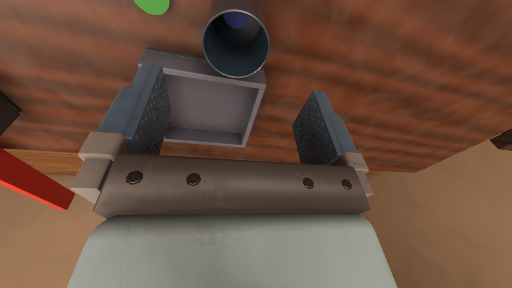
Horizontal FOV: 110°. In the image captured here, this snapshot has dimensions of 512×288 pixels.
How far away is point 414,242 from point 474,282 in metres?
0.506

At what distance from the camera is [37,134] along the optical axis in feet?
1.315

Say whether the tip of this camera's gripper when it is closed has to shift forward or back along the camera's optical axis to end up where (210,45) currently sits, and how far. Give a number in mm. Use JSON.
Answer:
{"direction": "forward", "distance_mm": 95}

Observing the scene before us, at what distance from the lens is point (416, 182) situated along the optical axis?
6.968ft

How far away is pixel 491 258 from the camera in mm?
1524

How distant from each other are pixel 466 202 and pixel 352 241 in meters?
2.601

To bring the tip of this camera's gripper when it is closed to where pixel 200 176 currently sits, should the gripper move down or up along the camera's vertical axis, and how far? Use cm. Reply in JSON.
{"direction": "down", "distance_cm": 4.2}

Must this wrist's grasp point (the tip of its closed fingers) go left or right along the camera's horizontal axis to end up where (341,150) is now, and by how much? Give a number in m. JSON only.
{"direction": "right", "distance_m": 0.057}

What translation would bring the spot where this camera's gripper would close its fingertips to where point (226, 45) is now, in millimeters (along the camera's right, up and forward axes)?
(-31, 111, 131)

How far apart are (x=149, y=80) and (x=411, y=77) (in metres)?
0.435

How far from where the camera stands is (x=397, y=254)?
226.5 cm

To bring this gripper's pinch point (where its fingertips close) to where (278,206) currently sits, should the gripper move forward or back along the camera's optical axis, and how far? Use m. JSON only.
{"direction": "back", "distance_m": 0.064}

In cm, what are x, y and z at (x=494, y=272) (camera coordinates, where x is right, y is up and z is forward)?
(198.8, -107.1, 150.2)

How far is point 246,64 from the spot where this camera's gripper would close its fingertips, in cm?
13.5

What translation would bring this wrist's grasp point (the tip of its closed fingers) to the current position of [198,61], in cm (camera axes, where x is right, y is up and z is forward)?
(-7.6, 9.4, 14.5)

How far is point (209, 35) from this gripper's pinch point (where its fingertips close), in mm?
149

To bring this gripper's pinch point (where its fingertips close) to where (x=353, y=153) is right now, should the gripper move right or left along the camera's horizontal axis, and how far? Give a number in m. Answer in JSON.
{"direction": "right", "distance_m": 0.062}

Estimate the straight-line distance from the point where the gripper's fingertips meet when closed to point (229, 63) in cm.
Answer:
13.8

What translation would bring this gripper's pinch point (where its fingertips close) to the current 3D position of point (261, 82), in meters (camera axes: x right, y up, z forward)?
(0.020, 0.065, 0.153)

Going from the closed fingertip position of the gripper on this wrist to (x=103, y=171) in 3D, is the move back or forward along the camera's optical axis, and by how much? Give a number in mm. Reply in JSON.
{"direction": "back", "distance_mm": 65}
